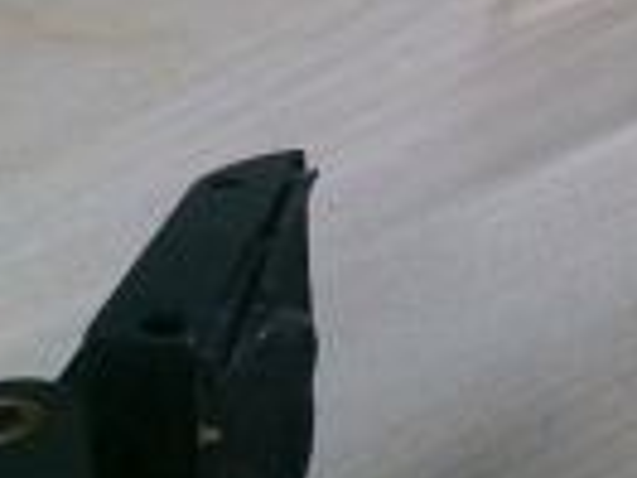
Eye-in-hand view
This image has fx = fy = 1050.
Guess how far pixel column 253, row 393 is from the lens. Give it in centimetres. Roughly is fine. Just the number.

8

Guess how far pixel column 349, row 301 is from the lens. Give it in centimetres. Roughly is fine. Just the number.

15

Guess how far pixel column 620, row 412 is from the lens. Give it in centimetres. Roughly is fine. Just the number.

14

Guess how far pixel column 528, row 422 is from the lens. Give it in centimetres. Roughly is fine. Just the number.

14

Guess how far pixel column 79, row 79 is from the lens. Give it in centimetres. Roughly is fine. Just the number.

17

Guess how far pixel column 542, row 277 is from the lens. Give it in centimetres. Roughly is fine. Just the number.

15

